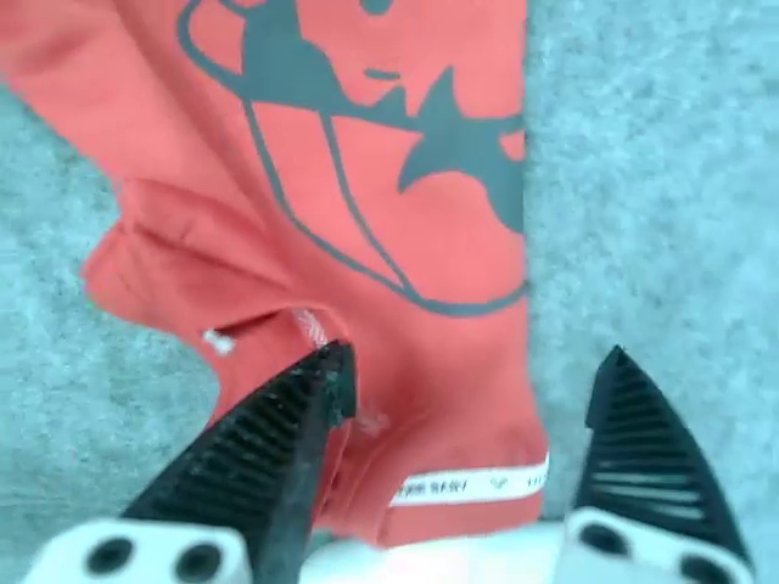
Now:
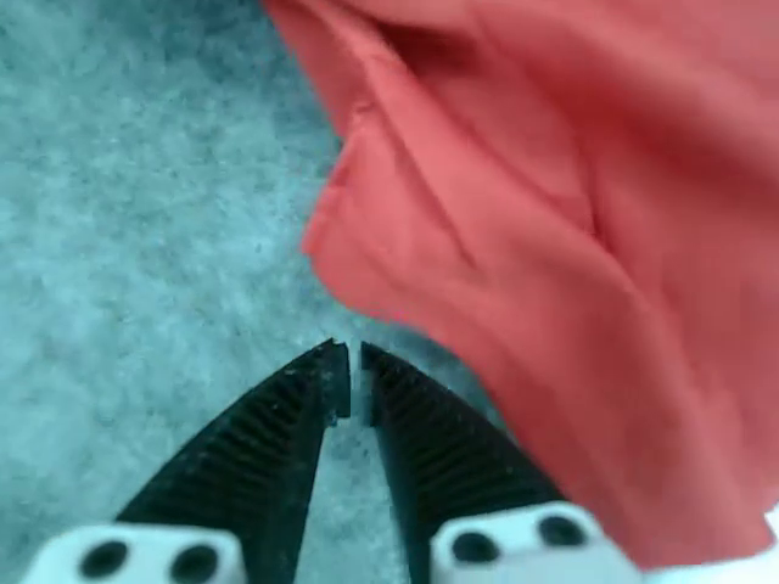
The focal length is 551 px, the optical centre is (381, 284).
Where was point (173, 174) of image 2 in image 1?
[36, 173]
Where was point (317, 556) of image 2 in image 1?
[83, 466]
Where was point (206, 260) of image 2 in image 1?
[47, 236]
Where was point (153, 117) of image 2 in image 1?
[31, 133]
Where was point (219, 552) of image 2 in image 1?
on the gripper
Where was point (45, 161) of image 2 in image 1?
out of view
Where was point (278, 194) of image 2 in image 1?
[108, 213]
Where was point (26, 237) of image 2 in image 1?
out of view
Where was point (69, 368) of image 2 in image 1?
out of view
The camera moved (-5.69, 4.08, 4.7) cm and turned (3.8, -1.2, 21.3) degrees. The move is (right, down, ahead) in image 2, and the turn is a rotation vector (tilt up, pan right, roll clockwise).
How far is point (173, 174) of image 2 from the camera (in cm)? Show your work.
Match in image 1: (36, 173)
Lens distortion: small
Without the rotation = (36, 173) rotated by (-3.8, 1.2, -21.3) degrees = (43, 339)
Disparity in y = 339 − 174 = 165 px
Pixels from centre = 339 − 284 = 55 px
Depth = (focal length × move down − pixels from centre × move ahead) / disparity = (551 × 4.08 − 55 × 4.7) / 165 = (2248.08 − 258.5) / 165 = 1989.58 / 165 = 12.1 cm
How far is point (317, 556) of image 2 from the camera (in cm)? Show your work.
Match in image 1: (83, 466)
Lens distortion: small
Without the rotation = (83, 466) rotated by (-3.8, 1.2, -21.3) degrees = (183, 602)
Disparity in x = 183 − 317 = -134 px
Pixels from centre = 183 − 381 = -198 px
Depth = (focal length × move right − pixels from centre × move ahead) / disparity = (551 × (-5.69) − (-198) × 4.7) / (-134) = (-3135.19 − (-930.6)) / (-134) = -2204.59 / (-134) = 16.5 cm
